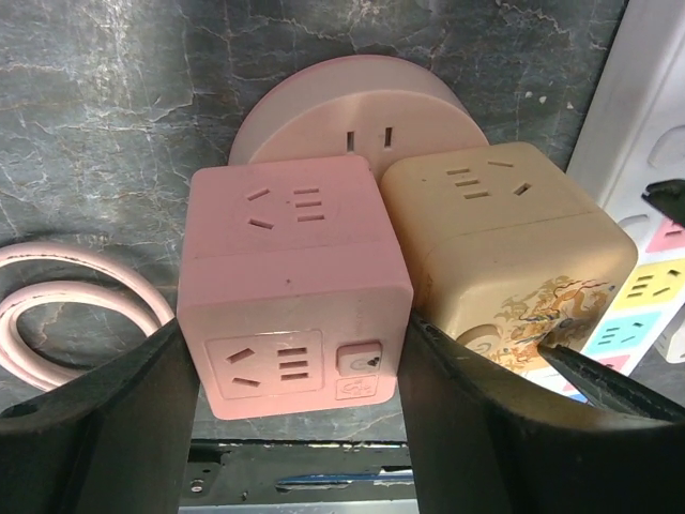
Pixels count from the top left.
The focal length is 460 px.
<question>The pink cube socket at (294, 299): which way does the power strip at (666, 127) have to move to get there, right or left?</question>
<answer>left</answer>
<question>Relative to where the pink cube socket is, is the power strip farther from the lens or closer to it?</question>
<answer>farther</answer>
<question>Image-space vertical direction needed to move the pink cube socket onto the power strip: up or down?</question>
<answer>up</answer>
